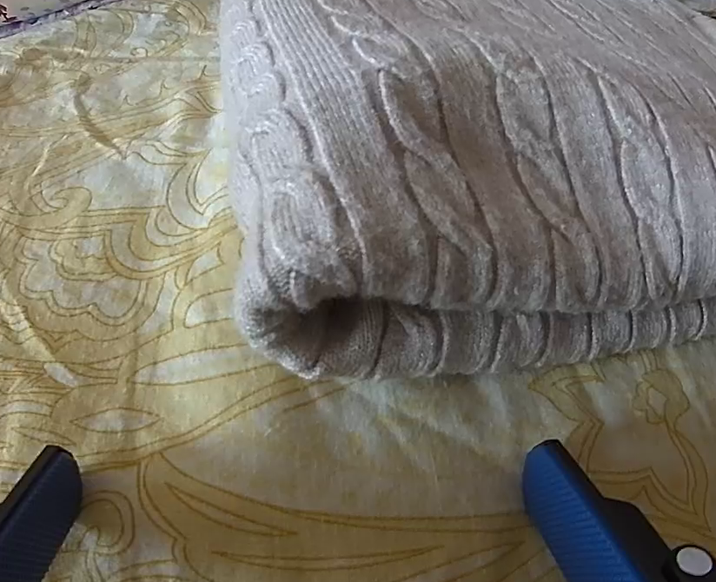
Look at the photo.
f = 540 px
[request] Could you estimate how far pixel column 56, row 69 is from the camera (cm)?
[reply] The depth is 20.7 centimetres.
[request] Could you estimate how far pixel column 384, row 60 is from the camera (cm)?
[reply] The depth is 10.6 centimetres.
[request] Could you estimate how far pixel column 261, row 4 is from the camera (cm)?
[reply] The depth is 13.8 centimetres.
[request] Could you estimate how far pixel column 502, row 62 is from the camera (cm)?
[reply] The depth is 11.0 centimetres.
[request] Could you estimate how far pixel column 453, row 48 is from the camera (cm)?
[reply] The depth is 11.0 centimetres.
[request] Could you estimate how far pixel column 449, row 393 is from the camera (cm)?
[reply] The depth is 12.1 centimetres.
